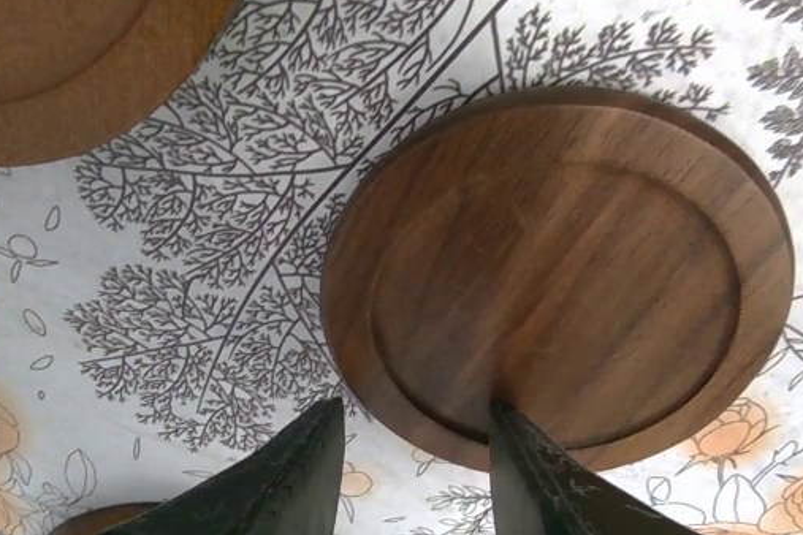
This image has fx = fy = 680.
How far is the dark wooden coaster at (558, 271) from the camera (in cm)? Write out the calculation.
Real span ≈ 8.7 cm
Edges: (323, 275), (792, 282)
Apparent span = √((792 - 323)² + (282 - 275)²) = 469 px
Depth = focal length · real span / apparent span = 680 · 8.7 / 469 = 12.6 cm
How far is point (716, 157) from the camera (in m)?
0.110
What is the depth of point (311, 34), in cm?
10.8
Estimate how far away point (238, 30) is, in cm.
10.8
